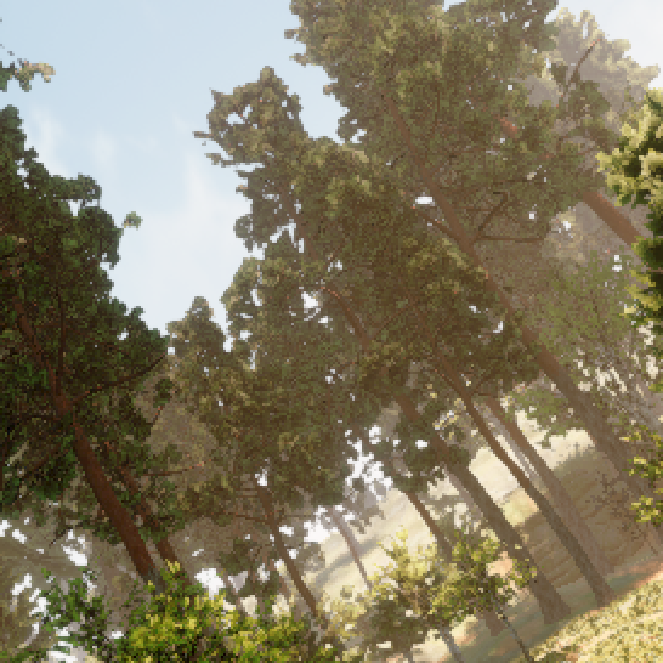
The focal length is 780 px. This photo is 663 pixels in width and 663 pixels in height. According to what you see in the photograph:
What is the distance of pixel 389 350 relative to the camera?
39.9m

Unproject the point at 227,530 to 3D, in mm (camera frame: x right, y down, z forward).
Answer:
(-8425, 15851, 59592)

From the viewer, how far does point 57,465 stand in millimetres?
22012

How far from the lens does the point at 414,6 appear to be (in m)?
55.0

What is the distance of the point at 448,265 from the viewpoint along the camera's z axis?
4340 cm

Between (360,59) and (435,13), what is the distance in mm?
4994

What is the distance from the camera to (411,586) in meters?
36.5

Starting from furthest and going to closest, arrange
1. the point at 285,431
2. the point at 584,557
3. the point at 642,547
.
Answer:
the point at 642,547 > the point at 285,431 > the point at 584,557

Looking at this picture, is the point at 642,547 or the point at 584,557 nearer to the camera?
the point at 584,557

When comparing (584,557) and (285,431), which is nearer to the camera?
(584,557)

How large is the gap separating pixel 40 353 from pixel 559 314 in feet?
111

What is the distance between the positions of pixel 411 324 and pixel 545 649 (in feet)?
58.9

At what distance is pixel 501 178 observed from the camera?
155 feet

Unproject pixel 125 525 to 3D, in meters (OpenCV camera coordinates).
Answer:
(-6.49, 6.10, 23.09)

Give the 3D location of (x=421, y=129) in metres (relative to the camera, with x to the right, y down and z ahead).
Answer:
(4.98, -12.05, 50.77)

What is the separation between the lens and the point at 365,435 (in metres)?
49.6

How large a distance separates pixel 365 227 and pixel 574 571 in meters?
29.2

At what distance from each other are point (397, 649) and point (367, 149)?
100 feet

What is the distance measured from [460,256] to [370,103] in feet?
61.0

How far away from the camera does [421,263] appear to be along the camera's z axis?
4061cm

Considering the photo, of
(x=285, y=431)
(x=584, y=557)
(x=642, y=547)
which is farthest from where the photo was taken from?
(x=642, y=547)

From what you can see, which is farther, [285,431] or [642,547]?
[642,547]

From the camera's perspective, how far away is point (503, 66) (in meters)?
56.1
